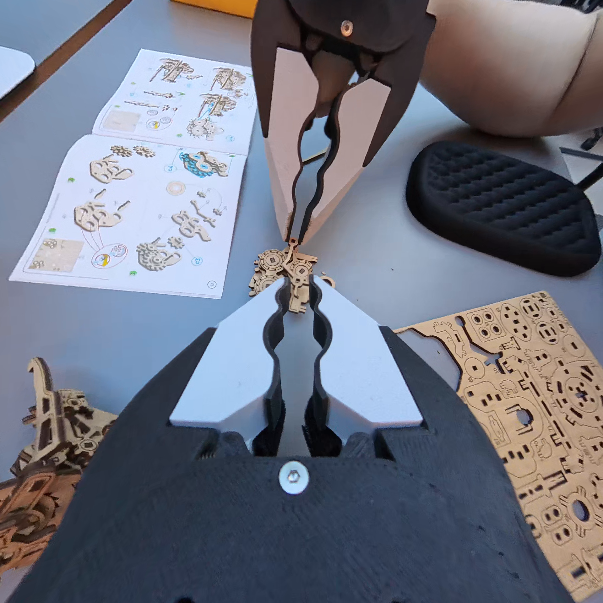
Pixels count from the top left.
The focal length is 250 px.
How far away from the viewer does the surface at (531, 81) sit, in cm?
24.9 cm
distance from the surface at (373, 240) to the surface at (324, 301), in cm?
13.7 cm
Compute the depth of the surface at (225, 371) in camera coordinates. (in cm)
7.8 cm
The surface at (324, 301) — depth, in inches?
4.3 in
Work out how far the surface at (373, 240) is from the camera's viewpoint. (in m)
0.224 m
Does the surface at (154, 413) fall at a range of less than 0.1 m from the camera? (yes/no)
Yes
